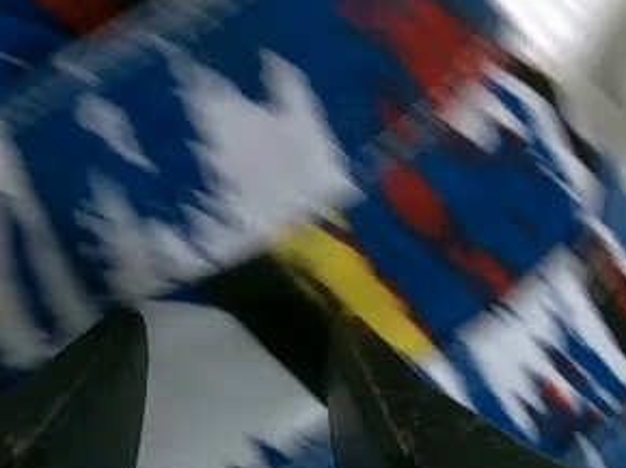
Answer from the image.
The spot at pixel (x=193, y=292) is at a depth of 14.0cm.
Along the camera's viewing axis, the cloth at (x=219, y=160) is 13.7cm out.
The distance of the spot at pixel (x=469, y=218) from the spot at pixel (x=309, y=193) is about 3.0cm.
